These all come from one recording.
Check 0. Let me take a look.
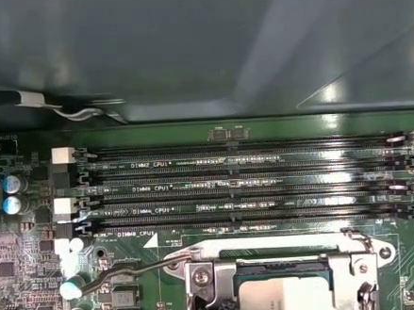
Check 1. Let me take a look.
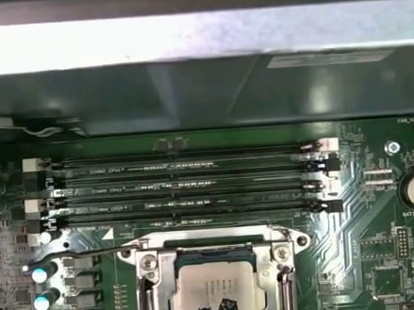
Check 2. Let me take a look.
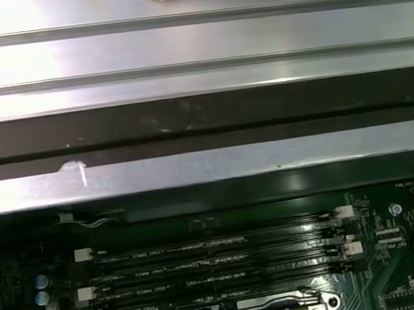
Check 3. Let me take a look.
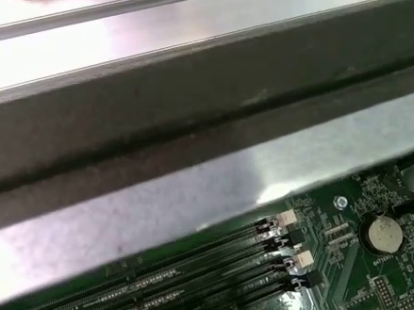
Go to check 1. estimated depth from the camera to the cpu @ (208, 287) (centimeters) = 19.0
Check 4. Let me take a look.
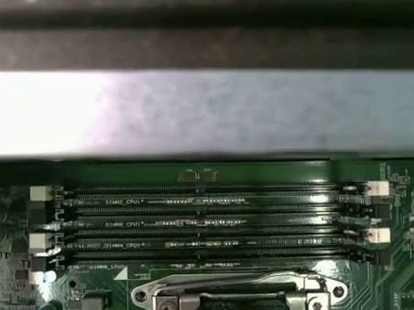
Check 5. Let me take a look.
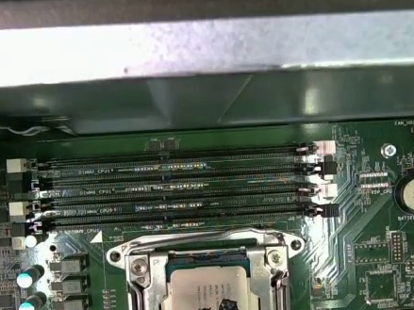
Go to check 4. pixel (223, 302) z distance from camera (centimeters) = 17.1
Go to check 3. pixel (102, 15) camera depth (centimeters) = 23.7
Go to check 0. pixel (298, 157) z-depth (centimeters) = 16.6
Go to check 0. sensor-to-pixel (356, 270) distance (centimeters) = 16.0
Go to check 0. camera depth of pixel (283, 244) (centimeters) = 16.4
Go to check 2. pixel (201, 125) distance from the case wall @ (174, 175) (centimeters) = 1.2
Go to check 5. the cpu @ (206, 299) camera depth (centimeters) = 18.5
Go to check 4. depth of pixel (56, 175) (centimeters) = 17.5
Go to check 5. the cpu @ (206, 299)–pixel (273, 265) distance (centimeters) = 3.9
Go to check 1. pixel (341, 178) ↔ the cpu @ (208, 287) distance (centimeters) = 9.2
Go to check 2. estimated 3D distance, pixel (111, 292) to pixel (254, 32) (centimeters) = 20.6
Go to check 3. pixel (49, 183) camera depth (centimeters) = 3.6
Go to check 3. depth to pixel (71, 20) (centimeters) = 23.2
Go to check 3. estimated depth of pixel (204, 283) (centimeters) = 17.8
